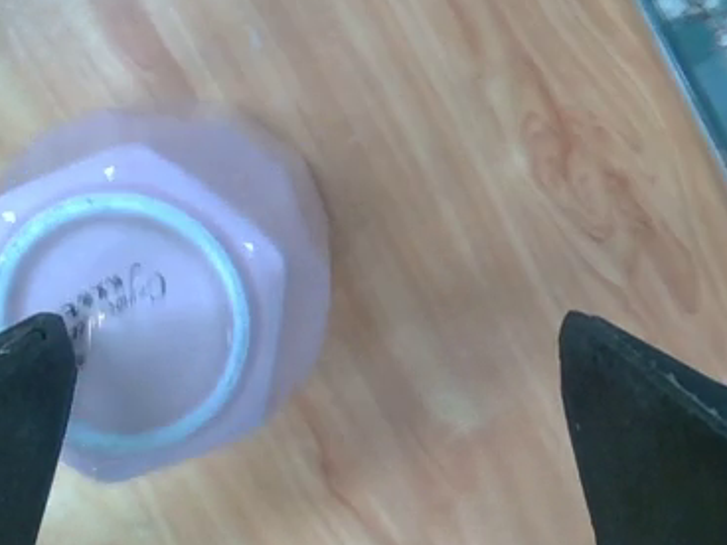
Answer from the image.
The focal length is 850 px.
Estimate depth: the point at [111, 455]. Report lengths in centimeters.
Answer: 15.3
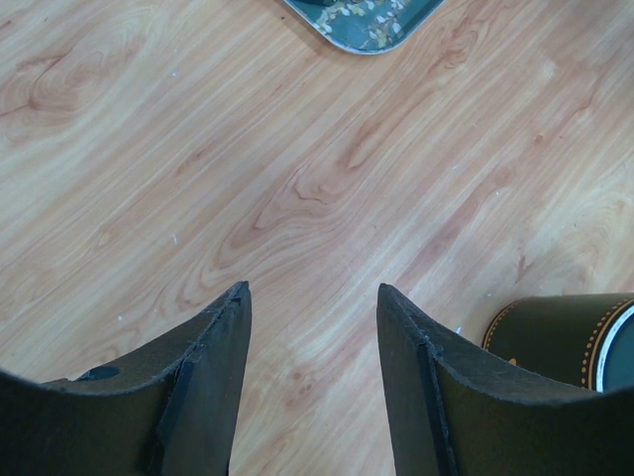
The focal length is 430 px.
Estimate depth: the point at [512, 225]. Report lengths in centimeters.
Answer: 34.2
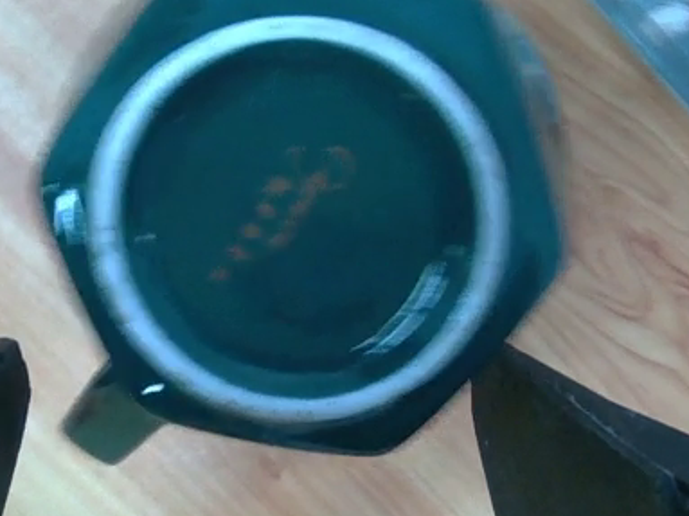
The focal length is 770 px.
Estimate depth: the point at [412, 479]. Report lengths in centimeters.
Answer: 21.5
